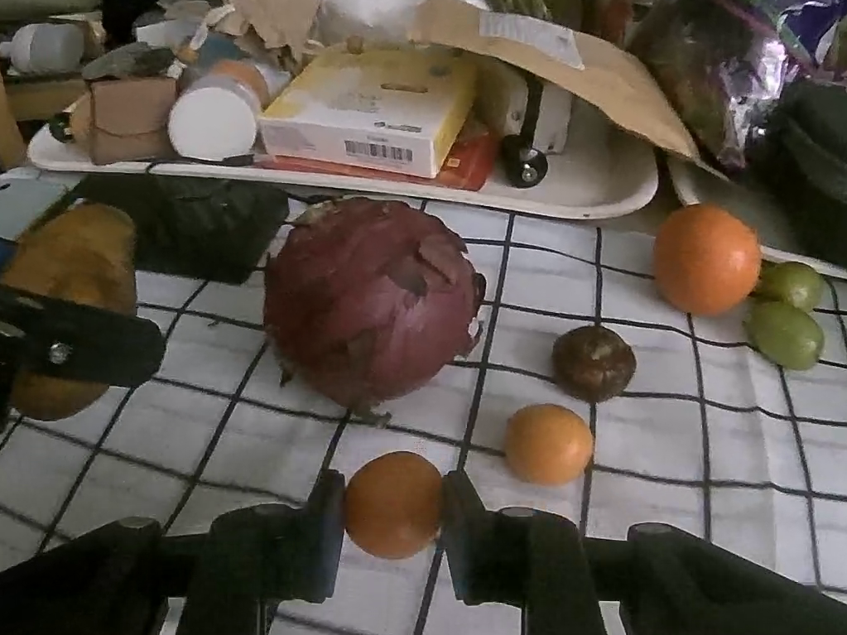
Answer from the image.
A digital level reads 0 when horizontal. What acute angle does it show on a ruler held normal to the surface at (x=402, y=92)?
84°.
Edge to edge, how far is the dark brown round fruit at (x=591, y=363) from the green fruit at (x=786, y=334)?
70 mm.
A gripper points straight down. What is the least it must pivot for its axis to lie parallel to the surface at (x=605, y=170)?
77°.
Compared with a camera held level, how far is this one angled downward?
45°.
